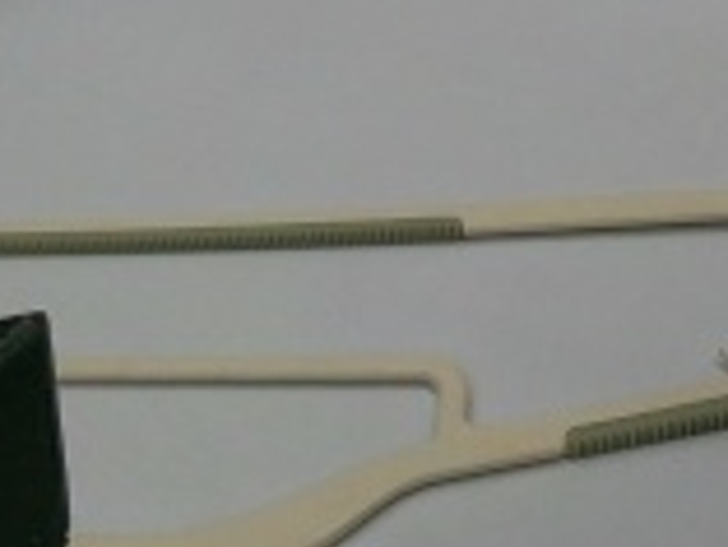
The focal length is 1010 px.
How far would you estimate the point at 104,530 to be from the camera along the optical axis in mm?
220

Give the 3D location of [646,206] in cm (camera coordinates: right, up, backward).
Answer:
(7.6, 1.8, -26.8)

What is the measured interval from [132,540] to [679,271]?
0.479ft

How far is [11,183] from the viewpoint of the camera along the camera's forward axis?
0.325 m

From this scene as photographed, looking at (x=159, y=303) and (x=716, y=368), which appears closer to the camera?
(x=716, y=368)

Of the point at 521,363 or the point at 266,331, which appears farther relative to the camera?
the point at 266,331

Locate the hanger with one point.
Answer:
(210, 234)

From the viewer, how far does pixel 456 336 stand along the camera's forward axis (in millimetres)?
247

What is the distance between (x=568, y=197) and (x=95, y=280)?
13.4cm

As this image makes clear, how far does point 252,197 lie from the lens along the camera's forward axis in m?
0.302

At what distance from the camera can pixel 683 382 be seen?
0.226m

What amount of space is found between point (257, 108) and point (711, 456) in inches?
7.57

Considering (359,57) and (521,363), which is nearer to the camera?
(521,363)

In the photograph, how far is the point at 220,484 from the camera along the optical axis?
8.84 inches

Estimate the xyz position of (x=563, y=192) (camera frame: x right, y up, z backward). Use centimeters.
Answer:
(5.6, 2.3, -28.1)

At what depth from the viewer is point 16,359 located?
0.283ft

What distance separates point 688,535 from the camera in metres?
0.197
